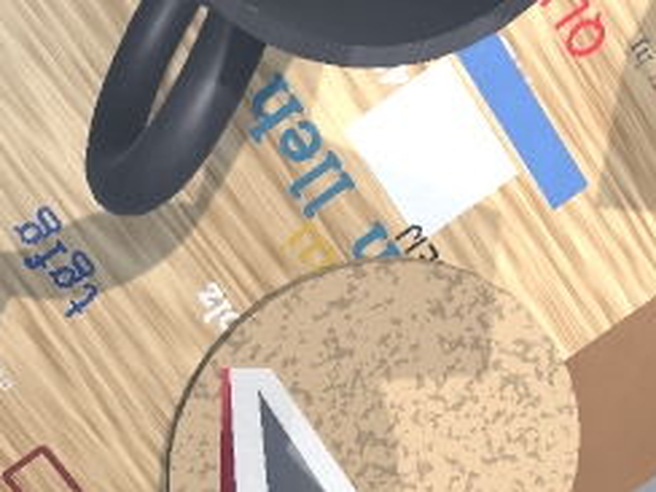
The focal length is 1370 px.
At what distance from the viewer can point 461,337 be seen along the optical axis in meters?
0.30

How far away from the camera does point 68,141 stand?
0.27m

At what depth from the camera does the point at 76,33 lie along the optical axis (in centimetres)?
26.4

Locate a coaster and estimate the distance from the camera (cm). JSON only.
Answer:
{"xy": [401, 418], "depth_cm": 30.4}

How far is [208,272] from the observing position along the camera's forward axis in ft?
0.94

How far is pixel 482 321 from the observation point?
0.992ft

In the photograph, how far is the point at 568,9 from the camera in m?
0.29

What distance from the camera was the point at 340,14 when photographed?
0.718 ft

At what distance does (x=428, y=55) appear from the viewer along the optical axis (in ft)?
0.62
